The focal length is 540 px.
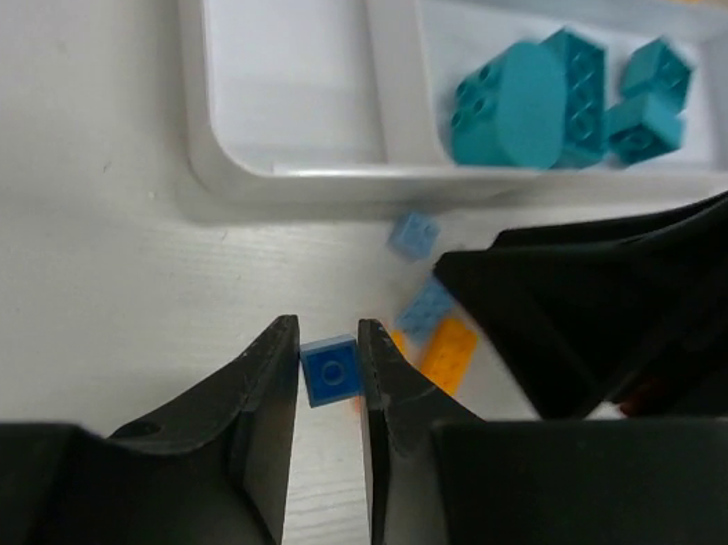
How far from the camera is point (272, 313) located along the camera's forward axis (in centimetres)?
21.3

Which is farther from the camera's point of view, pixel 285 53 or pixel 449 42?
pixel 449 42

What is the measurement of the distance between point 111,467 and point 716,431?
0.043 m

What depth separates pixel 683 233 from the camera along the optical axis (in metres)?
0.145

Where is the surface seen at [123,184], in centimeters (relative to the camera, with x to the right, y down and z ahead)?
(-8.7, -3.2, 19.3)

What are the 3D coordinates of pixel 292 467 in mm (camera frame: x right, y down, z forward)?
(-28, 76, 211)

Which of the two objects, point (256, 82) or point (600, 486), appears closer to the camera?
point (600, 486)

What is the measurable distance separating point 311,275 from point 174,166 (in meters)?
0.068

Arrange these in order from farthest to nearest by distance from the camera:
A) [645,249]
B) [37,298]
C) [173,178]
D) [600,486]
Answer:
[173,178] > [37,298] > [645,249] > [600,486]

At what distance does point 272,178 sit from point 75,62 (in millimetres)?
87

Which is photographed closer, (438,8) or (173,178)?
(173,178)

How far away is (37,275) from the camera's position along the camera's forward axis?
17.8 centimetres

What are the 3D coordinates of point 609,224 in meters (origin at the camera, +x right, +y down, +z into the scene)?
(0.097, -0.019, 0.213)

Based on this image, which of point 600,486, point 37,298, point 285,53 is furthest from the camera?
point 285,53

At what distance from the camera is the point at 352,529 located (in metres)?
0.219

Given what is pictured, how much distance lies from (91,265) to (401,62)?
143 mm

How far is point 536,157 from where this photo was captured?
0.236 m

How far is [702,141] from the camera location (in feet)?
1.156

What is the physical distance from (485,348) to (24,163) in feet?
0.667

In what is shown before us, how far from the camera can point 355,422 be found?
0.224 metres

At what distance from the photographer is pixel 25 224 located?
0.584 feet

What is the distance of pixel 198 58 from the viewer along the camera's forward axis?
0.179 m

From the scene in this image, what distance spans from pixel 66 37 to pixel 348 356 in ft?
0.506
